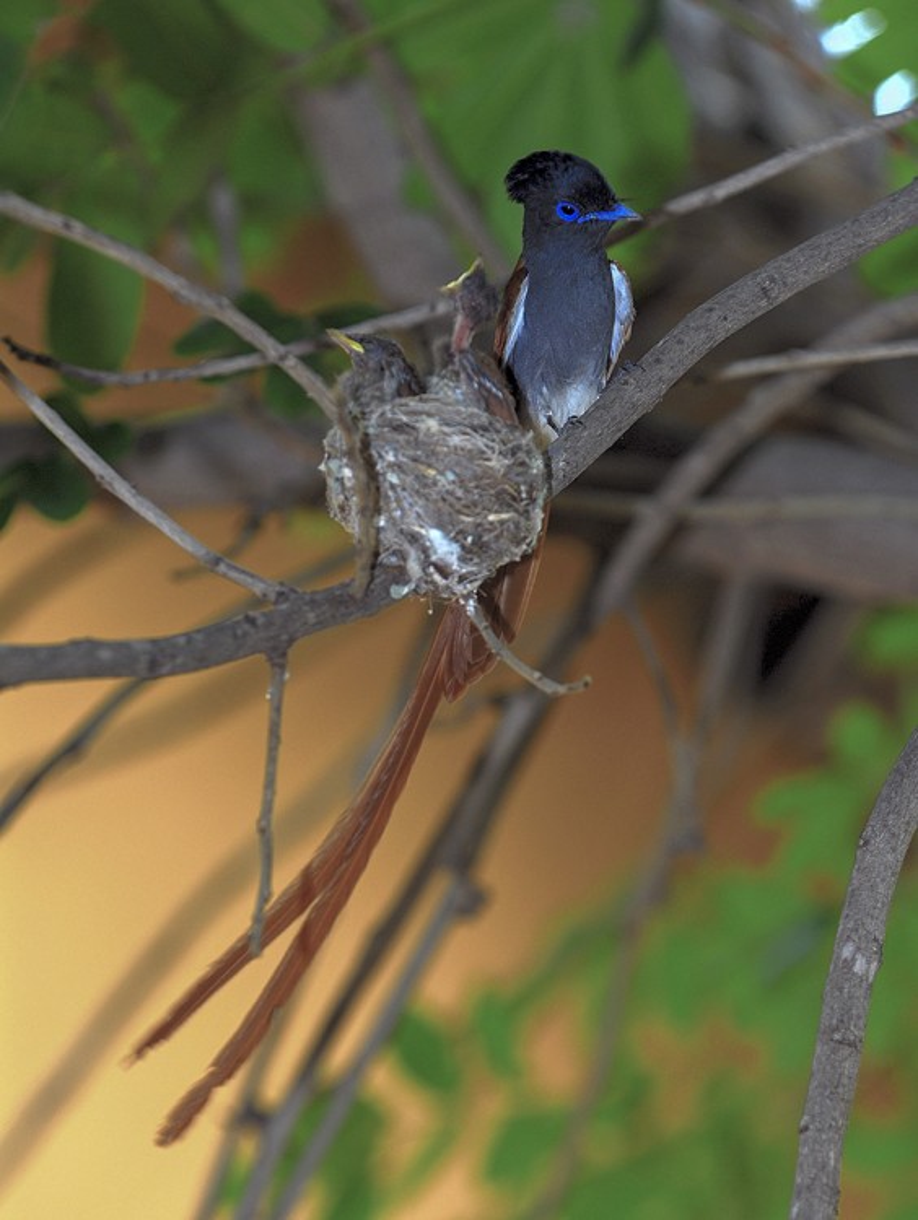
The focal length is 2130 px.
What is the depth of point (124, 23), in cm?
72.0
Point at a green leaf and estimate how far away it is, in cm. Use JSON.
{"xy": [91, 308], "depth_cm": 73.1}
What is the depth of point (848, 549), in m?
0.912
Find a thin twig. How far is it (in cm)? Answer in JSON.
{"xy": [269, 799], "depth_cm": 51.3}
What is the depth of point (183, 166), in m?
0.738
